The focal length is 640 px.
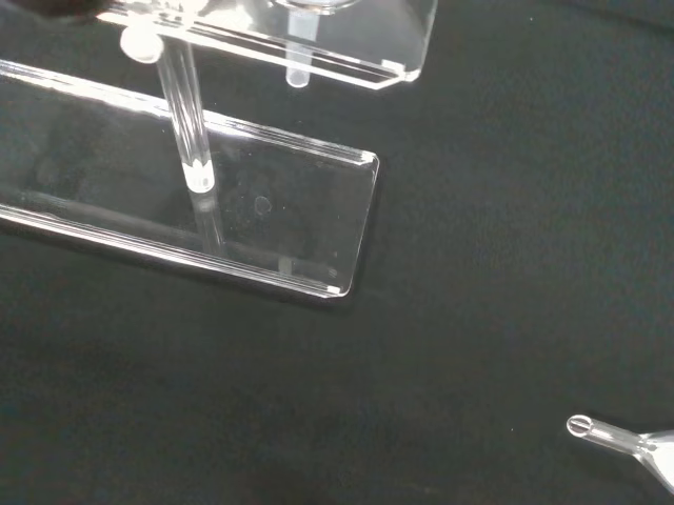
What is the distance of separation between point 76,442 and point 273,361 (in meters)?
0.10

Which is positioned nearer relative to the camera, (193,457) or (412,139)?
(193,457)

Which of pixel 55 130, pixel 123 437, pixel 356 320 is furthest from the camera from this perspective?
pixel 55 130

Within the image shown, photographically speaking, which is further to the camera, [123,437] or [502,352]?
[502,352]

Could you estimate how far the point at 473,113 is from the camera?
0.43 m

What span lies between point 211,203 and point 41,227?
0.09 metres

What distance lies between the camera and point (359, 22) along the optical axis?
20.8 centimetres

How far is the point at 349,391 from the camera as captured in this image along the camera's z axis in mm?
348

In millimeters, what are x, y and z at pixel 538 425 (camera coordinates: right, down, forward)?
(108, 94, 353)

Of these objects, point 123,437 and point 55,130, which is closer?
point 123,437

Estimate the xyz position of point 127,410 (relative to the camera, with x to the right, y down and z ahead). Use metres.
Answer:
(-0.109, 0.081, 0.332)

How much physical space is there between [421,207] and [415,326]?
0.08 m

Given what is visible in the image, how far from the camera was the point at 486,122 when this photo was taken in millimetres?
427

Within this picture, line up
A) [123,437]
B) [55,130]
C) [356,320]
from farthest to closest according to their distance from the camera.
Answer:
1. [55,130]
2. [356,320]
3. [123,437]

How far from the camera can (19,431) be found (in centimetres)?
32.3

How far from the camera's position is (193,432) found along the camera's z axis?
0.33 m

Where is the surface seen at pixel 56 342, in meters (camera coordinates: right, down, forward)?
(-0.149, 0.047, 0.342)

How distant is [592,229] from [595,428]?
123 millimetres

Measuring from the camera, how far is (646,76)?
0.46 m

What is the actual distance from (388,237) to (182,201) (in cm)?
12.4

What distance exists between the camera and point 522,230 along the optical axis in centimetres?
39.8

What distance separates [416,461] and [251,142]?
0.695ft

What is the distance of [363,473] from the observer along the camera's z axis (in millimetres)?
333
